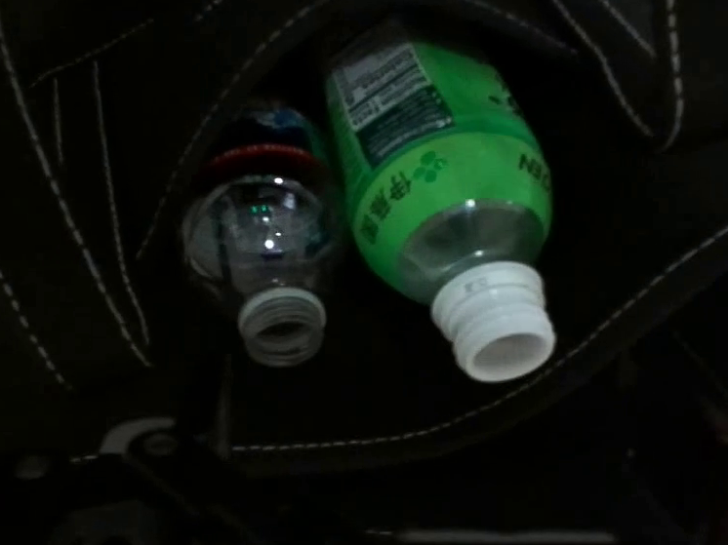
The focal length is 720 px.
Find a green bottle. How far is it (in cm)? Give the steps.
Position in the image: (449, 154)
Edges: (350, 221), (551, 184)
Size in the image = √((551 − 350)² + (221 − 184)²) = 204 px
Real size ≈ 6.1 cm
Depth = focal length × real size ÷ size in the image = 720 × 6.1 ÷ 204 = 21.5 cm
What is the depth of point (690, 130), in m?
0.21
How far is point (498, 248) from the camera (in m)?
0.20
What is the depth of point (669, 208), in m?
0.21
